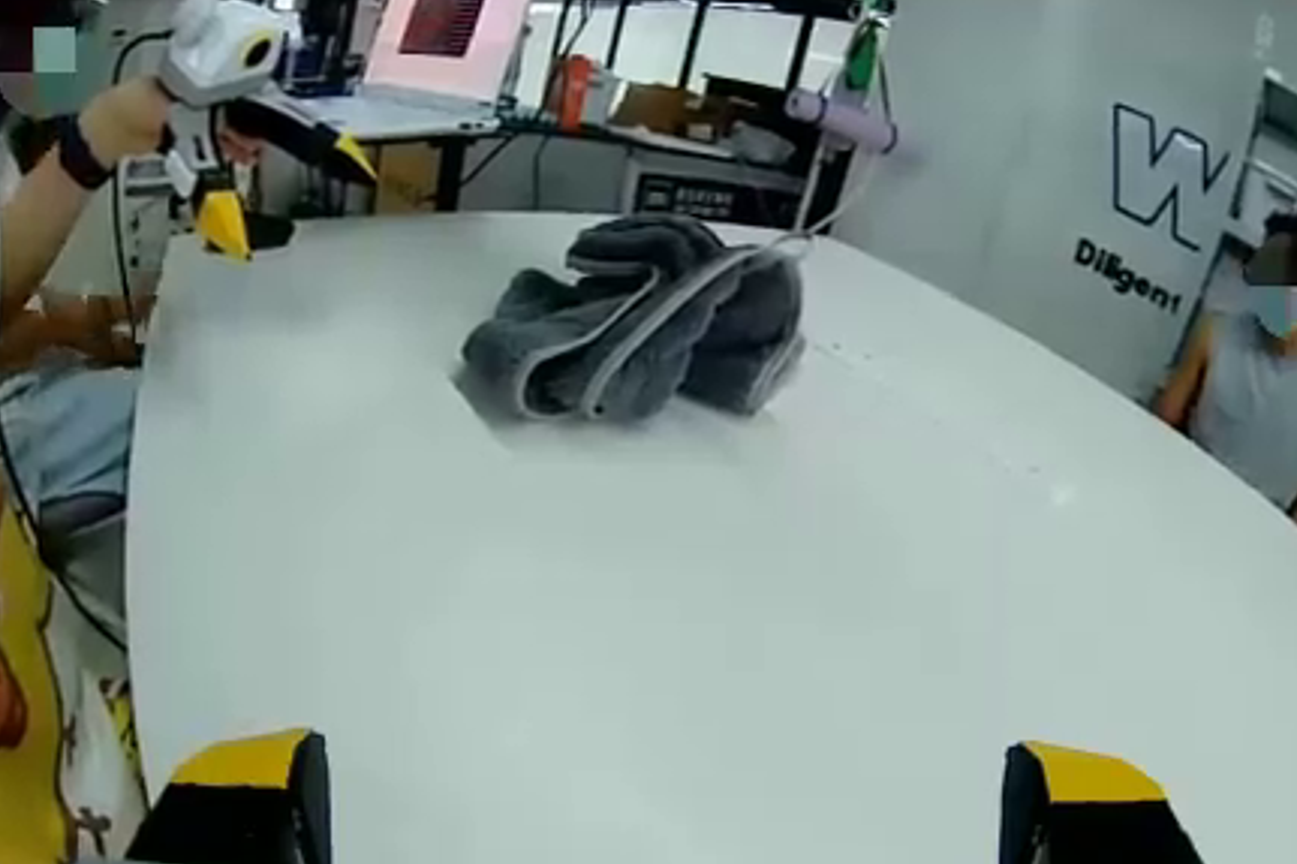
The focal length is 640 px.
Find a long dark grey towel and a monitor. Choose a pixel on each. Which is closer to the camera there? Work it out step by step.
Long dark grey towel: at (600, 347), depth ≈ 38.8 cm
Monitor: at (455, 7), depth ≈ 66.6 cm
Depths: 38.8 < 66.6
Closer to the camera: long dark grey towel
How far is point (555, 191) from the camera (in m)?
2.082
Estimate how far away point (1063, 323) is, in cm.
212.8
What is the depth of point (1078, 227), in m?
1.994
